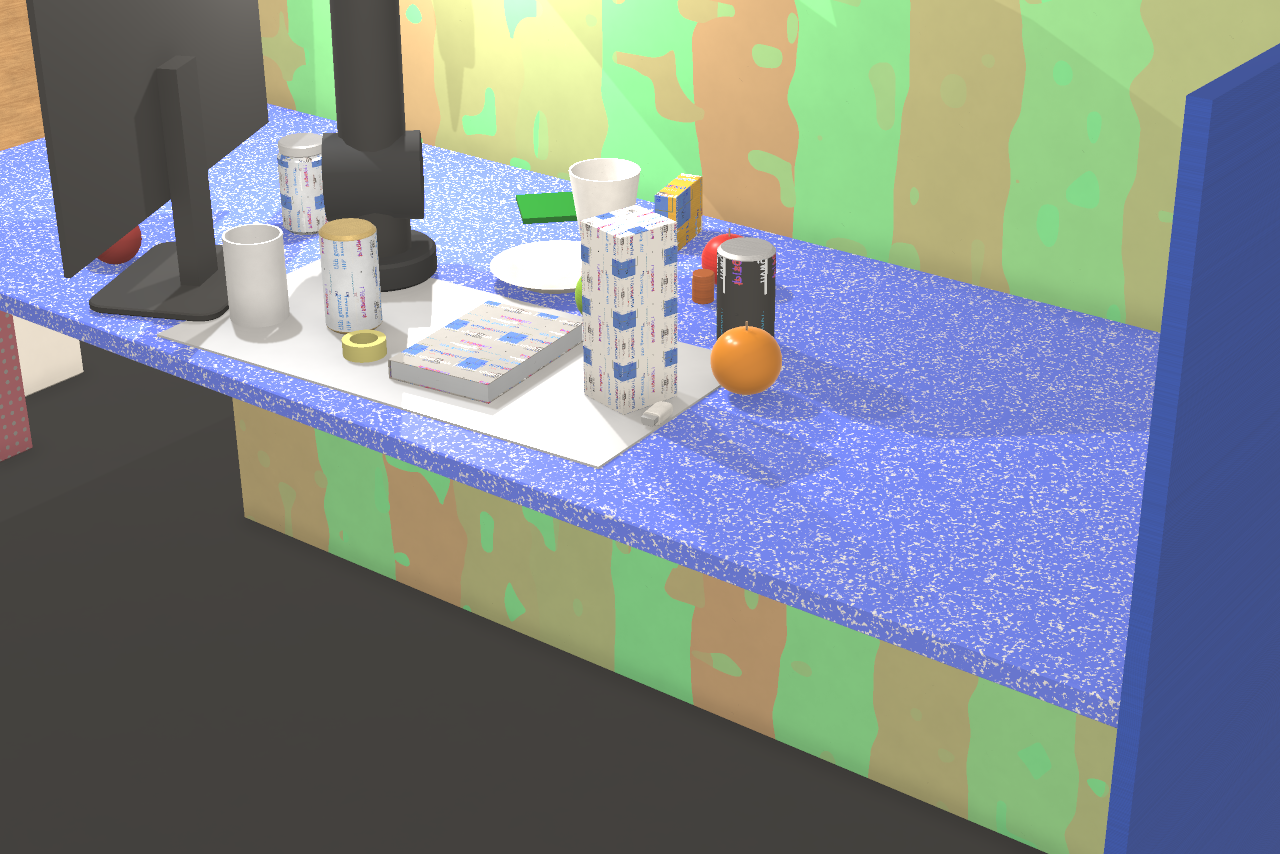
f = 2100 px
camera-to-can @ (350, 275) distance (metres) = 2.40
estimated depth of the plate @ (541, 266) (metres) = 2.61
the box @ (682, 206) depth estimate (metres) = 2.65
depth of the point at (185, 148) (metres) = 2.47
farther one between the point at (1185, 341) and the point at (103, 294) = point at (103, 294)
